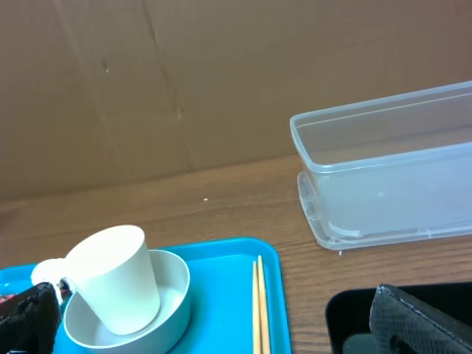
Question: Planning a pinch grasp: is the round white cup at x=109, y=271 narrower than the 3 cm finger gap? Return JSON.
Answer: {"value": false}

